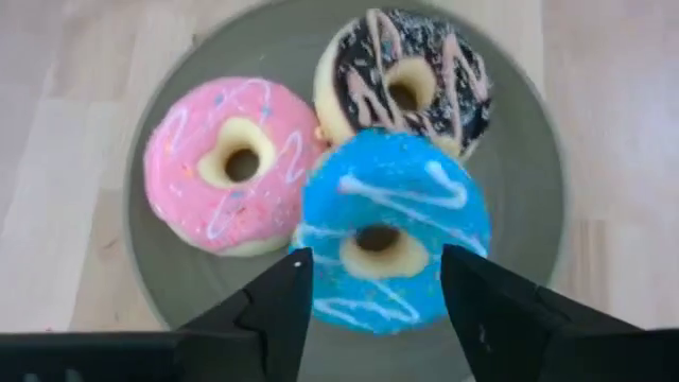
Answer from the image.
Prompt: Which way is the round grey plate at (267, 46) from the hand, and how far along each of the hand's axes?
Response: 5.0 cm to the left, 6.7 cm up, 10.1 cm forward.

Prompt: Does aligning the hand with the mini brown sprinkled donut at (401, 81) involve moving right?
Response: Yes.

Prompt: How far away from the viewer does the mini brown sprinkled donut at (401, 81) sit?
Response: 15.0 cm.

Prompt: The mini brown sprinkled donut at (401, 81): how far above or below the gripper axis, as the wrist camera sees it?
Response: 5.1 cm up.

Prompt: Is the closest approach of the TCP's axis to the mini blue sprinkled donut at (387, 189) within 4 cm?
Response: Yes.

Prompt: how far is the mini blue sprinkled donut at (387, 189) in front of gripper along the direction its pointing
Response: 1.2 cm.

